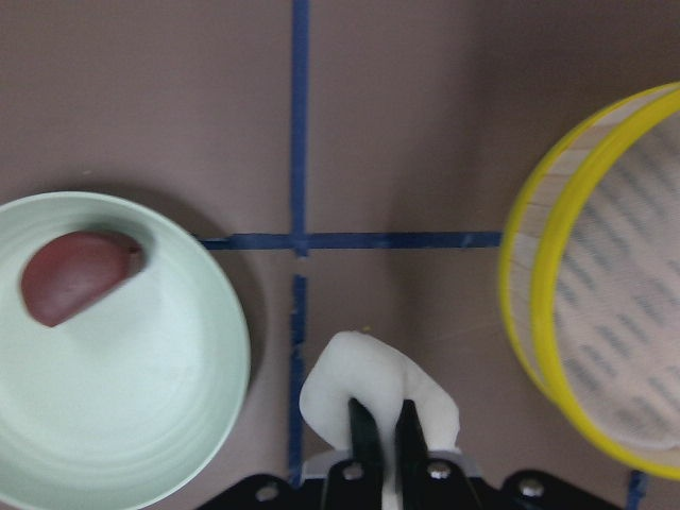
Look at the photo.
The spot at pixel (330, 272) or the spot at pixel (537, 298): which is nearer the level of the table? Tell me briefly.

The one that's lower is the spot at pixel (330, 272).

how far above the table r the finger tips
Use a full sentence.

To bring its tips level with the table, the hand must descend 16.1cm.

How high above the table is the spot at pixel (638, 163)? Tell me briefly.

The spot at pixel (638, 163) is 3.1cm above the table.

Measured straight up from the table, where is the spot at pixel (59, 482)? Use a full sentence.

Relative to the table, the height of the spot at pixel (59, 482) is 1.7cm.

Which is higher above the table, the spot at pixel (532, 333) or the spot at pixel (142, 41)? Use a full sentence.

Of the spot at pixel (532, 333) and the spot at pixel (142, 41), the spot at pixel (532, 333) is higher.

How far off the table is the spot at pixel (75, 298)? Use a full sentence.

Relative to the table, the height of the spot at pixel (75, 298) is 4.2cm.

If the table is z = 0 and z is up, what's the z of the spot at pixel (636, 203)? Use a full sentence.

Relative to the table, the height of the spot at pixel (636, 203) is 3.0cm.

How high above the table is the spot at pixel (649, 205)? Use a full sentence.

Relative to the table, the height of the spot at pixel (649, 205) is 3.0cm.

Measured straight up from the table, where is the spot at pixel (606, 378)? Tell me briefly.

The spot at pixel (606, 378) is 3.2cm above the table.

